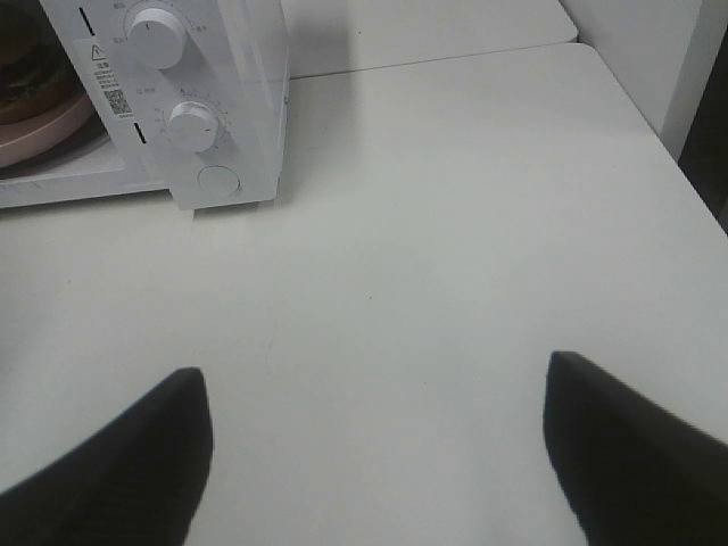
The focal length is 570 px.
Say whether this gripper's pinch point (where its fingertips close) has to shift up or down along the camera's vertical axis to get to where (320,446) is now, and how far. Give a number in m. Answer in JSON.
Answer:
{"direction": "down", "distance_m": 0.092}

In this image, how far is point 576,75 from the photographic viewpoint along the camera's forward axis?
0.62 meters

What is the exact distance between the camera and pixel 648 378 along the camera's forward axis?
1.230 feet

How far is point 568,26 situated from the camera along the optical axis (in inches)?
27.11

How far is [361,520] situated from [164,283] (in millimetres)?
248

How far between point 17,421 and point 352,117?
15.67 inches

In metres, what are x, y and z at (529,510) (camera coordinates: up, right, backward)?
(-0.145, 0.093, -0.325)

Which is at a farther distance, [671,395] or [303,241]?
[303,241]

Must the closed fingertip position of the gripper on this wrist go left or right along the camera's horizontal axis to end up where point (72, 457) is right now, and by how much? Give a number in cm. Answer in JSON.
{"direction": "left", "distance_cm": 4.0}

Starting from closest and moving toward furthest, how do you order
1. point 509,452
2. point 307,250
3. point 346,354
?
point 509,452 < point 346,354 < point 307,250

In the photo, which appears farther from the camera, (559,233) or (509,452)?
(559,233)

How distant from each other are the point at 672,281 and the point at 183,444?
0.41 meters

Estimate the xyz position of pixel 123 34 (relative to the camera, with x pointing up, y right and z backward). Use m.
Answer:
(0.151, -0.168, -0.399)

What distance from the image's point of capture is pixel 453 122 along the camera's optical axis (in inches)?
22.87

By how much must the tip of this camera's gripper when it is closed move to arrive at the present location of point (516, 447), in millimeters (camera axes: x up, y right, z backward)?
(-87, 92, -228)

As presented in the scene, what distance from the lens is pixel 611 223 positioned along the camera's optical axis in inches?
18.50

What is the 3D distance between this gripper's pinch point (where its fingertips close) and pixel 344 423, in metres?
0.26

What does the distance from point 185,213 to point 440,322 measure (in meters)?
0.26

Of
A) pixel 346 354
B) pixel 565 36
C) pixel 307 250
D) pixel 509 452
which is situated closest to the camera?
pixel 509 452

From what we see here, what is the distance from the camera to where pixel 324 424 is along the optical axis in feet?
1.22

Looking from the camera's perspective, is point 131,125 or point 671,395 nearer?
point 671,395

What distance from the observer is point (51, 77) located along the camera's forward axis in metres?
0.55

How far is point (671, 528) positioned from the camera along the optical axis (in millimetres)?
77

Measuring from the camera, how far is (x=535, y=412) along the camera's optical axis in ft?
0.39

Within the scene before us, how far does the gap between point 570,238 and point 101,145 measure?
43.5 centimetres

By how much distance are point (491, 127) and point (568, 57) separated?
0.16 meters

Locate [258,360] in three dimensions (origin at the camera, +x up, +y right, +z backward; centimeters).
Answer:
(-7.7, -7.7, -41.0)
